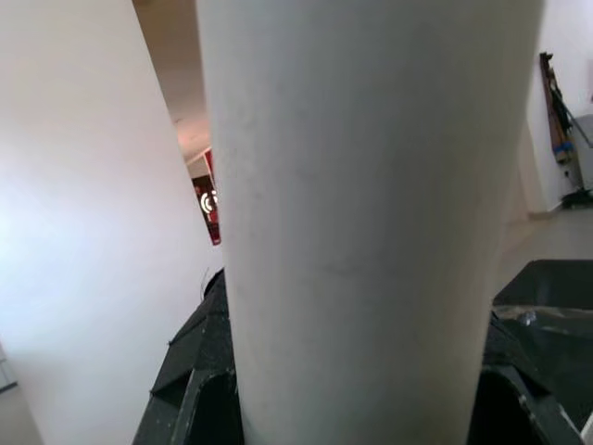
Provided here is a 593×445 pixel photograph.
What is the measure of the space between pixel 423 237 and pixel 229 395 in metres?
0.040

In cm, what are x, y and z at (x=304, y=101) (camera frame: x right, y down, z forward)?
(0.1, -1.3, 4.3)

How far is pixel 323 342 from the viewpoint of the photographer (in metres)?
0.053

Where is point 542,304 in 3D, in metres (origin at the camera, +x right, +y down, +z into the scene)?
(0.395, 0.142, 0.611)

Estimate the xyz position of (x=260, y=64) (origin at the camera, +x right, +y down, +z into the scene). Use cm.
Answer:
(-0.4, -1.8, 4.4)

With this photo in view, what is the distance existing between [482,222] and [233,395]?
4.6 cm

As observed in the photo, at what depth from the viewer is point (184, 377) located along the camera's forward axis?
61 mm

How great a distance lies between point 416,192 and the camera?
46 millimetres

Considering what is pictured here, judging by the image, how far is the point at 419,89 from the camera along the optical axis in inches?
1.65

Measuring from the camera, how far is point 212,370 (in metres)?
0.061

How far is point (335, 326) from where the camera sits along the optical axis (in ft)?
0.169

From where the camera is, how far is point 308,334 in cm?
5.3

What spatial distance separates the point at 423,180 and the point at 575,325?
63.0cm

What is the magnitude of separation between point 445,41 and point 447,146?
0.037 ft

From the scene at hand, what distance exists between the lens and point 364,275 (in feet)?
0.160

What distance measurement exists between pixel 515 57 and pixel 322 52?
2.3cm

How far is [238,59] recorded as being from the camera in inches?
1.77
